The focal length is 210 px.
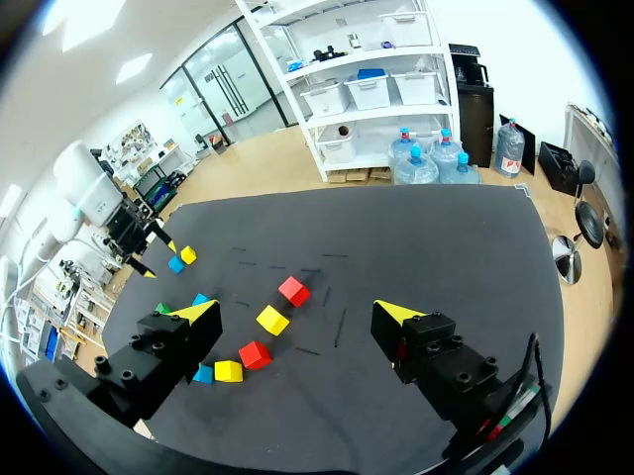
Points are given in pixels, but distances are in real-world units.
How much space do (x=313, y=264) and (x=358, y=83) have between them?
127.7 centimetres

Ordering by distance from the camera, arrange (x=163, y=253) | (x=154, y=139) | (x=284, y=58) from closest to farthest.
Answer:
(x=163, y=253) → (x=284, y=58) → (x=154, y=139)

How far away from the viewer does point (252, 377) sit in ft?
0.801

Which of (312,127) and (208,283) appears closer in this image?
(208,283)

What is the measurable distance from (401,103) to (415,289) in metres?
1.372

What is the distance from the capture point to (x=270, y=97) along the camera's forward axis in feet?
10.471

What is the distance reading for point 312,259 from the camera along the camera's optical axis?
0.356m

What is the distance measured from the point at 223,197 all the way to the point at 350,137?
1742 mm

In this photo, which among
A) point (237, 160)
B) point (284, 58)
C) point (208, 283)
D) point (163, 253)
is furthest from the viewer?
point (237, 160)

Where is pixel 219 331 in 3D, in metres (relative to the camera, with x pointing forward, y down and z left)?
(0.099, 0.055, 0.046)

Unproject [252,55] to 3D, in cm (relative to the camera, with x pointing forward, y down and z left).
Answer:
(254.8, -297.2, 86.6)

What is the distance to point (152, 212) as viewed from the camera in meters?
3.252

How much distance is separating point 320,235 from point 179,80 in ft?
17.026

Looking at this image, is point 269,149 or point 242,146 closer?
point 269,149

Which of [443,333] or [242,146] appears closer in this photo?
[443,333]

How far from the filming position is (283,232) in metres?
0.433

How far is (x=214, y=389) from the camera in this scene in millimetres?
241

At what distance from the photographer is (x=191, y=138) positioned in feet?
14.827

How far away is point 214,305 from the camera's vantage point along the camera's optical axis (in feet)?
0.321

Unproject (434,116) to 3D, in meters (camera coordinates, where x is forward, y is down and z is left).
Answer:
(1.210, -0.890, -1.020)

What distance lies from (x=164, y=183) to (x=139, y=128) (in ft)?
5.546

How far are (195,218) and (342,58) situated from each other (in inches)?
49.36

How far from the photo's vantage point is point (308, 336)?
0.265 meters
